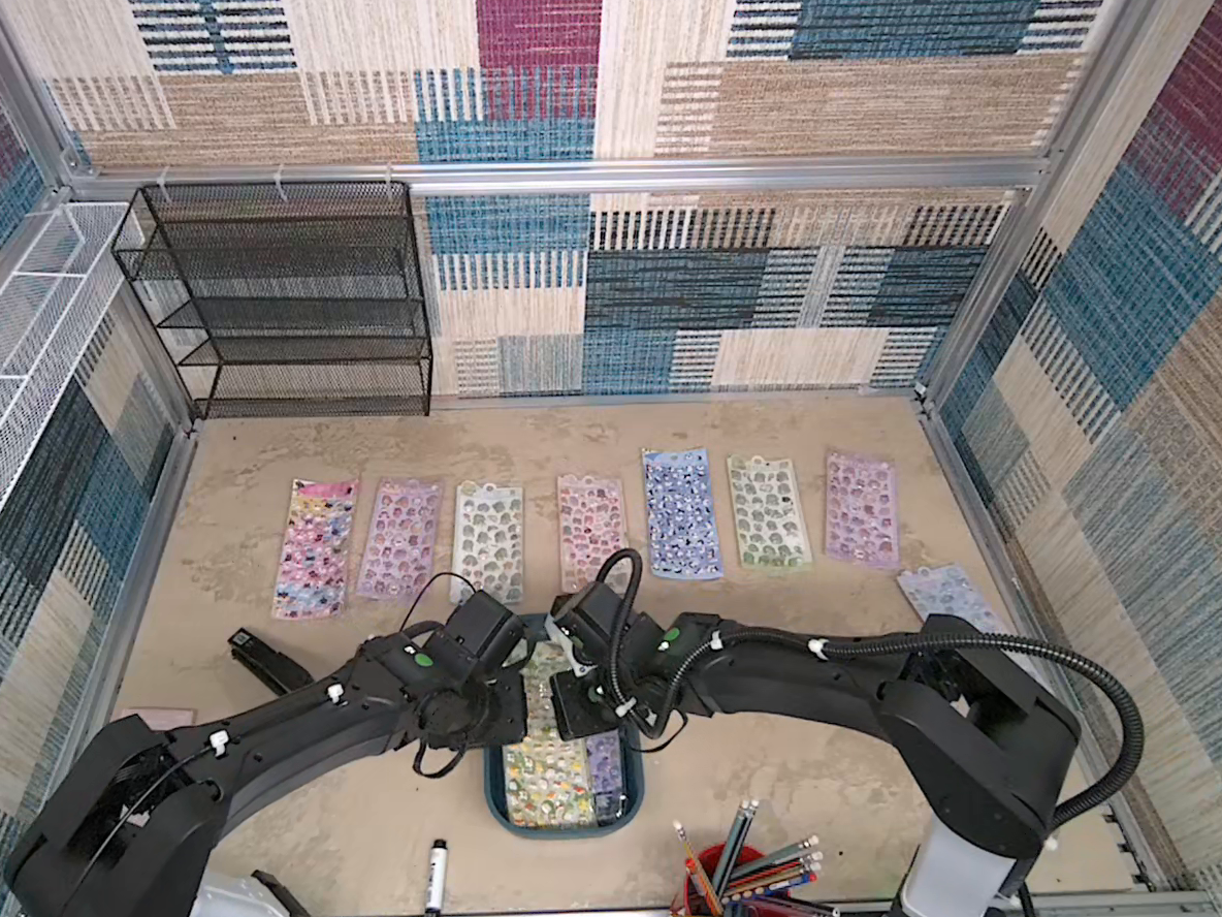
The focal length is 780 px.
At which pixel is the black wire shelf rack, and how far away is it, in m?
(269, 298), 1.118 m
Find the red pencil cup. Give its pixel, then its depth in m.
(728, 913), 0.716 m
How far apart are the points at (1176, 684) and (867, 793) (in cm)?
33.3
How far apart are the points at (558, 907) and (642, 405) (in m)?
0.738
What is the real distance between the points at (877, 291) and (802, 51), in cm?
39.0
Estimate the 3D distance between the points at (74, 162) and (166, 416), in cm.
41.2
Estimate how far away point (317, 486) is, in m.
1.126
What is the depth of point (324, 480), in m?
1.137
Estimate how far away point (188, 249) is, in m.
1.037
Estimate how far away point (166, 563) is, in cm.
105.8
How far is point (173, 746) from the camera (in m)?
0.469
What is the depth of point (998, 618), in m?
0.982
